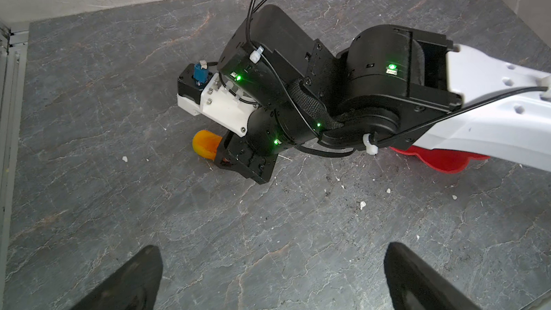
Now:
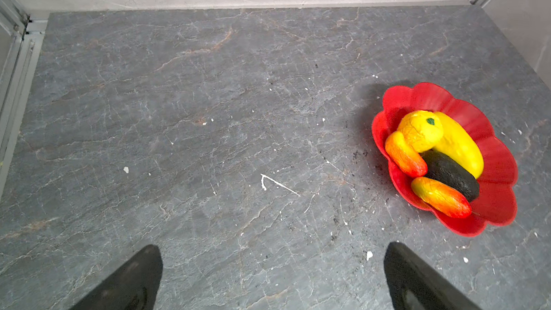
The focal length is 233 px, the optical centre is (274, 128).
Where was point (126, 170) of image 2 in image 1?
[125, 159]
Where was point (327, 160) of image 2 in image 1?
hidden
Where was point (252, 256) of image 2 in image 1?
[253, 220]
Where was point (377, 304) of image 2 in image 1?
[374, 246]
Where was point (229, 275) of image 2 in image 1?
[233, 238]
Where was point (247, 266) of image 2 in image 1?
[249, 229]
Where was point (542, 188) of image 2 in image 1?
hidden
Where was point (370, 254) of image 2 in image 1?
[363, 203]
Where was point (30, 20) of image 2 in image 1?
[11, 33]
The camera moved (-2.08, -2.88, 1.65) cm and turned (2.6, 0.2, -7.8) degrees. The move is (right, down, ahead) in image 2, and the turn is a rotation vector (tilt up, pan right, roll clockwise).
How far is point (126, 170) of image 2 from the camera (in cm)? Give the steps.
Match in image 1: (125, 159)
Lens distortion: small
Corrected for the turn = (125, 159) rotated by (-2.6, -0.2, 7.8) degrees = (120, 149)
Shift in y = 149 - 170 = -21 px
Pixels from centre = 149 - 128 = 21 px
Depth = (focal length * move down - pixels from centre * move ahead) / shift = (233 * (-2.88) - 21 * 1.65) / (-21) = (-671.04 - 34.65) / (-21) = -705.69 / (-21) = 33.6 cm
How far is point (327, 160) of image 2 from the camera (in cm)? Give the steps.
Match in image 1: hidden, so can't triangulate
Depth by eye: about 40.1 cm
